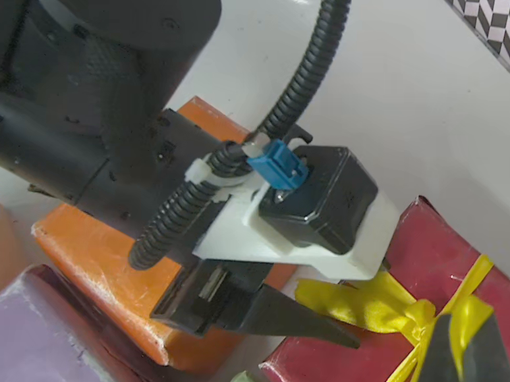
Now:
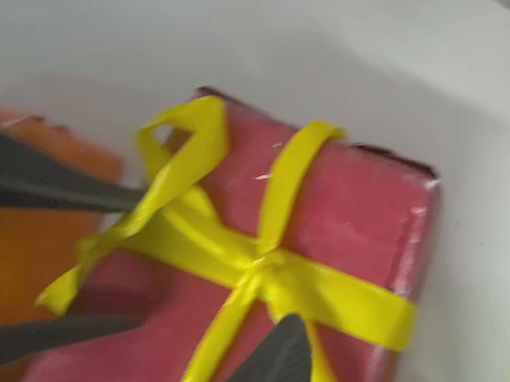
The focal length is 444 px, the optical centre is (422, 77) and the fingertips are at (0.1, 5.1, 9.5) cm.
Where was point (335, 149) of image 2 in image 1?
[500, 277]
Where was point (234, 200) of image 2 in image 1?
[427, 285]
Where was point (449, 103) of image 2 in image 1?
out of view
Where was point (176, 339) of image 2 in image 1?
[373, 367]
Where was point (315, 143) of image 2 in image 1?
[488, 267]
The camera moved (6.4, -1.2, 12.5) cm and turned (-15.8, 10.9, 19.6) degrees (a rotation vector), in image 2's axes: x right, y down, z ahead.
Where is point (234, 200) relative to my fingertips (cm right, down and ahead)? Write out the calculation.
Match in image 1: (427, 285)
Lens distortion: small
Without the rotation = (427, 285) rotated by (15.8, -10.9, -19.6) degrees = (391, 153)
Shift in x = 391 - 234 = 157 px
Pixels from centre = 391 - 422 = -31 px
Depth = (focal length * move right - pixels from centre * move ahead) / shift = (444 * 6.4 - (-31) * 12.5) / 157 = (2841.6 - (-387.5)) / 157 = 3229.1 / 157 = 20.6 cm
Right of the camera ≈ -8.8 cm
Down from the camera ≈ 5.4 cm
Offset = (right, down, depth) - fingertips = (-8.8, 5.4, 20.6) - (0.1, 5.1, 9.5) = (-8.9, 0.3, 11.1) cm
Would the fingertips close on that exact spot? no
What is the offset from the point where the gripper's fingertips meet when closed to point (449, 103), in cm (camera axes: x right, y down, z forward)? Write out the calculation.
Match in image 1: out of view, so can't triangulate
Estimated depth ≈ 32.5 cm
Right of the camera = (x - centre x) * depth / focal length = (449 - 422) * 32.5 / 444 = 2.0 cm
Down from the camera = (y - centre y) * depth / focal length = (103 - 77) * 32.5 / 444 = 1.9 cm
Offset = (right, down, depth) - fingertips = (2.0, 1.9, 32.5) - (0.1, 5.1, 9.5) = (1.9, -3.2, 23.0) cm
Would the fingertips close on that exact spot? no
